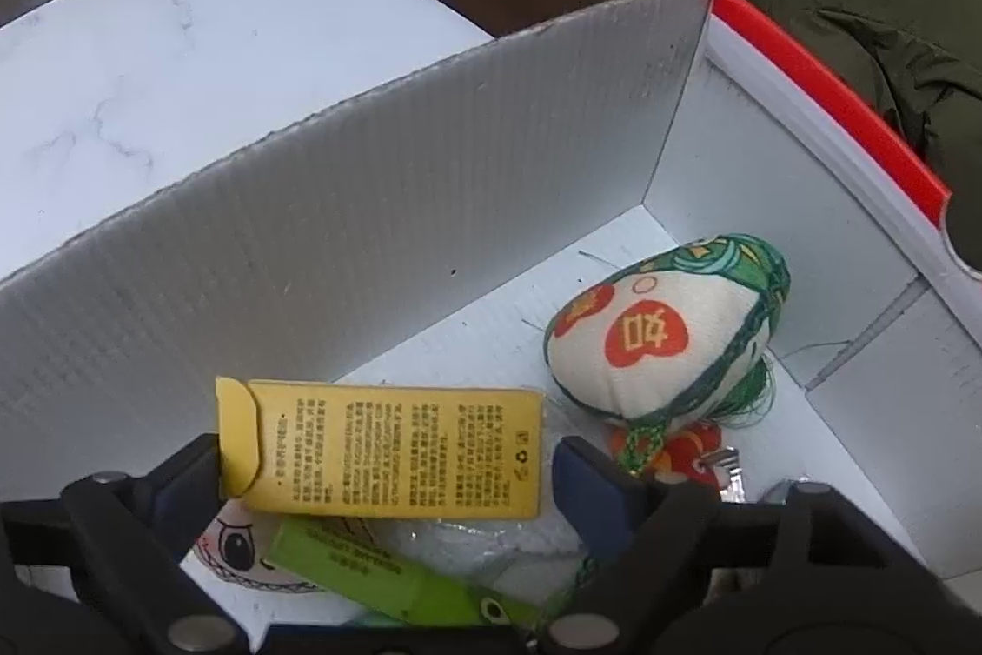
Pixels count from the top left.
<question>Compared with the stuffed pouch, which side edge of the frame is the green tube closer to, left or right?</question>
<answer>Left</answer>
<question>Suppose the robot spins its wrist half a turn around the camera's viewing axis. Would the stuffed pouch then appear left or right of the green tube?</question>
<answer>Left</answer>
